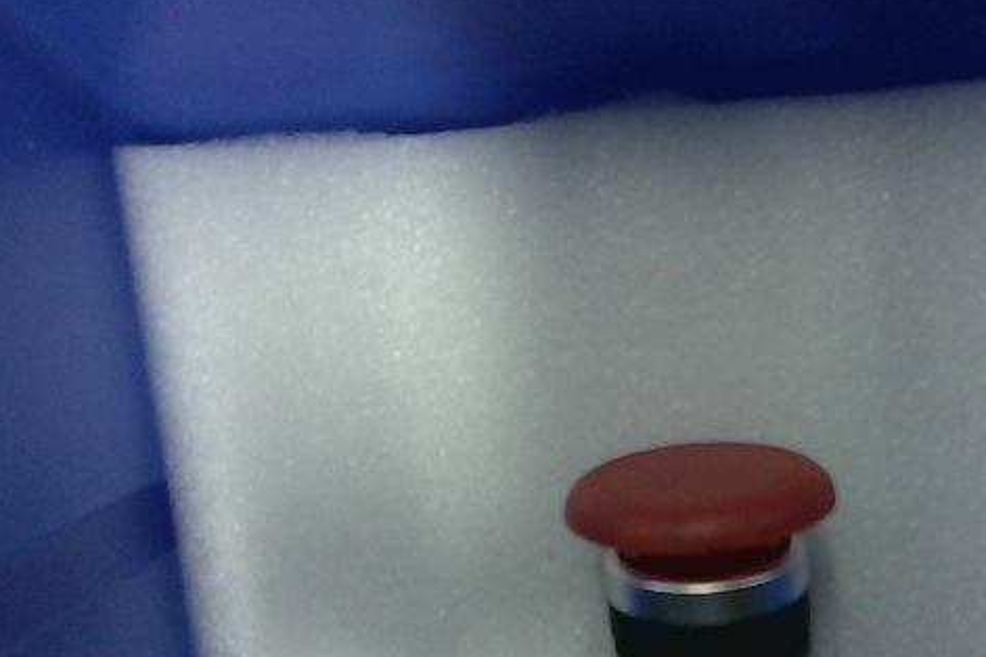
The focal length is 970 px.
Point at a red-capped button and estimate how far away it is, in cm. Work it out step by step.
Location: (708, 499)
Edges: (568, 501), (834, 501)
Size in the image = 834 - 568 = 266 px
Physical size: about 3.7 cm
Distance from the camera = focal length * physical size / size in the image = 970 * 3.7 / 266 = 13.5 cm
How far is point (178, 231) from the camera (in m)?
0.156
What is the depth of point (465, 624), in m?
0.164
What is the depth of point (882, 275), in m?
0.159
